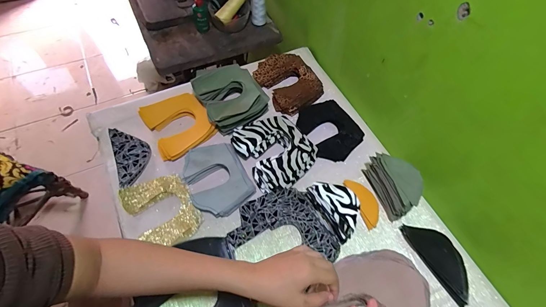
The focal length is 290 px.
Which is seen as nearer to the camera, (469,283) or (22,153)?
(469,283)

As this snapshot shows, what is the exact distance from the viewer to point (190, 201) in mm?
594

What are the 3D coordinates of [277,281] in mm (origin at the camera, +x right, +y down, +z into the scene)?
(5, 161, 365)

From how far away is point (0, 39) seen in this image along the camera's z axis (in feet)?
5.686

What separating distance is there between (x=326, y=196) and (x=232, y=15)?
24.14 inches

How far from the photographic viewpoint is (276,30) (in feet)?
2.886

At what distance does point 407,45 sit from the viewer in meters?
0.540

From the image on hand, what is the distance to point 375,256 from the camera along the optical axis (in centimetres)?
53.5

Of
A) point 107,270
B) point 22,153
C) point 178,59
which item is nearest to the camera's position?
point 107,270

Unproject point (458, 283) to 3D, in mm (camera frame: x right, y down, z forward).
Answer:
(338, 237, 527)

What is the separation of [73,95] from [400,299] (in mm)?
1850

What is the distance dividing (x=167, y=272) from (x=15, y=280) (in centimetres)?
14.6

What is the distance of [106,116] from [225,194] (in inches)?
14.31

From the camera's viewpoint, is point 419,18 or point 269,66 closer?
point 419,18

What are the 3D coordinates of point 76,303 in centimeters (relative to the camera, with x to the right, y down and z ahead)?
(-51.5, 39.3, 75.8)

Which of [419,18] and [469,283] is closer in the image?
[419,18]

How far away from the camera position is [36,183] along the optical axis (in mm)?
1071

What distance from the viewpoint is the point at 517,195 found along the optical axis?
1.460 ft

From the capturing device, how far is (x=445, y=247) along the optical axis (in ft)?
1.847

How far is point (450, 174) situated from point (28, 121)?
188.4 centimetres

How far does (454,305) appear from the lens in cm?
53.2

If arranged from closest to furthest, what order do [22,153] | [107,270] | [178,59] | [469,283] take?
1. [107,270]
2. [469,283]
3. [178,59]
4. [22,153]

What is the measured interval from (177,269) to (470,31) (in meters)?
0.527
